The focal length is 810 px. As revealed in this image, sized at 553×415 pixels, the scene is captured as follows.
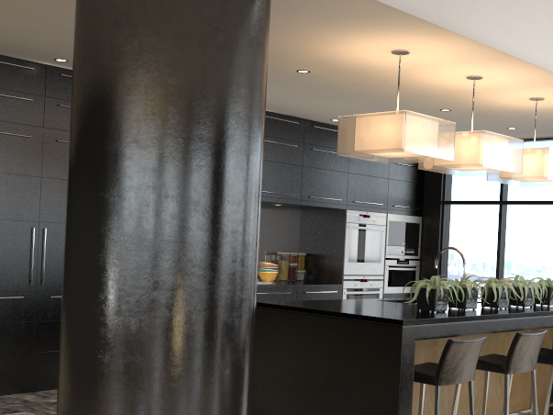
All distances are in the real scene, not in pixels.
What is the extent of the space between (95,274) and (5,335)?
2899 millimetres

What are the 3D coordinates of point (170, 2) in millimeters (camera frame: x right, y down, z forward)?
(-454, -877, 3547)

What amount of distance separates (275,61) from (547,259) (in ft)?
14.5

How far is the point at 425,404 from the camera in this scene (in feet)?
18.2

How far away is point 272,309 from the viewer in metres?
5.12

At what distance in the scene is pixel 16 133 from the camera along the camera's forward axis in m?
6.15

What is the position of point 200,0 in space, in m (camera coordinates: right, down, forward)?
(-0.33, -0.89, 3.56)

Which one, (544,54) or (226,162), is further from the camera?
(544,54)

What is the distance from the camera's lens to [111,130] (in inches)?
140

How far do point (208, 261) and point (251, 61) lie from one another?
0.92 m

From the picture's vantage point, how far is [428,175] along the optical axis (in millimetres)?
9772

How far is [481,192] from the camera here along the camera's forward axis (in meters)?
9.34

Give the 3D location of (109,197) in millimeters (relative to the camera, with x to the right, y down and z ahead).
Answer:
(-719, -40, 3545)

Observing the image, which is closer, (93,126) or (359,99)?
(93,126)

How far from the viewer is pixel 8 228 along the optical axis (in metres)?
6.11

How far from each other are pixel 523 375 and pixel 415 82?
254cm

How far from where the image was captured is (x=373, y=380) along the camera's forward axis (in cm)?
450

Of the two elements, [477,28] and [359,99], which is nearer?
[477,28]

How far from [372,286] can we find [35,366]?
412cm

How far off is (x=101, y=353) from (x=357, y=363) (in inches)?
65.0

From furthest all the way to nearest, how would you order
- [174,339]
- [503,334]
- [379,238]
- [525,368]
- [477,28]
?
[379,238] > [503,334] > [525,368] > [477,28] > [174,339]

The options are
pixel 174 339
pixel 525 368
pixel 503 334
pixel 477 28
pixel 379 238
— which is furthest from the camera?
pixel 379 238

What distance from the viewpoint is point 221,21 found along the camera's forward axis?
359cm
